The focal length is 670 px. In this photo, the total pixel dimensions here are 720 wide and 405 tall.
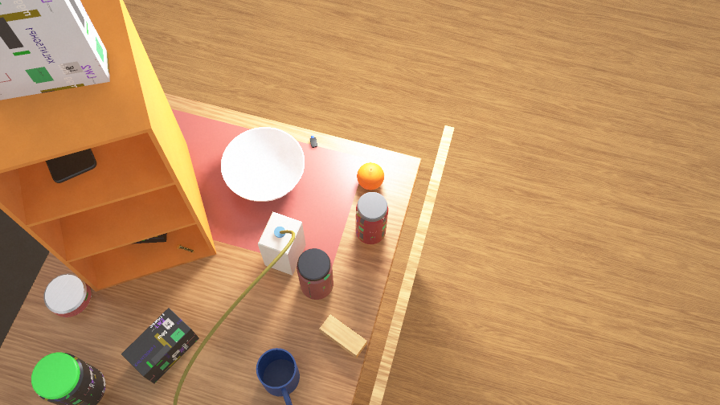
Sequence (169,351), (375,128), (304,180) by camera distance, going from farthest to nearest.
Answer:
1. (375,128)
2. (304,180)
3. (169,351)

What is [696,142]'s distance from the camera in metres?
2.441

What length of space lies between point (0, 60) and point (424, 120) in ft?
5.646

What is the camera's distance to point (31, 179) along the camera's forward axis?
3.667ft

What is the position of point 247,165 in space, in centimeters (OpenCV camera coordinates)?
(-25.4, -8.2, 151.6)

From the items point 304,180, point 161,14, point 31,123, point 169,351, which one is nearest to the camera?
point 31,123

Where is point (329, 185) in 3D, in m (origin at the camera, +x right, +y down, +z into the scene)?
(-0.067, -0.039, 1.506)

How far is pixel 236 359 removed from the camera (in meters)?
1.341

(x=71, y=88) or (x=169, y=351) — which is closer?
(x=71, y=88)

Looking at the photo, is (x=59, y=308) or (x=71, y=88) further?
(x=59, y=308)

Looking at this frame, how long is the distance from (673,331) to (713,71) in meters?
1.068

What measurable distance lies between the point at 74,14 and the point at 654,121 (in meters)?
2.166

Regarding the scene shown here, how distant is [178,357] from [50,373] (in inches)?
9.45

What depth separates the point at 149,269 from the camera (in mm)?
1409

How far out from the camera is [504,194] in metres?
2.345

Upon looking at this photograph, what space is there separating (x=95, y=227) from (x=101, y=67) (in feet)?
1.330

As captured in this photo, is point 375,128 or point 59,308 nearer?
point 59,308

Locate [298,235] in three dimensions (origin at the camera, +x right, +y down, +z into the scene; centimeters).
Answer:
(-12.2, 6.5, 133.7)

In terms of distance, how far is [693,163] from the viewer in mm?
2405

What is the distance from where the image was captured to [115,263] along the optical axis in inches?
55.65

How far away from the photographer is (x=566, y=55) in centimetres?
259.9

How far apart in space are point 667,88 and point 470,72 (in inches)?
29.22

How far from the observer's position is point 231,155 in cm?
149.1
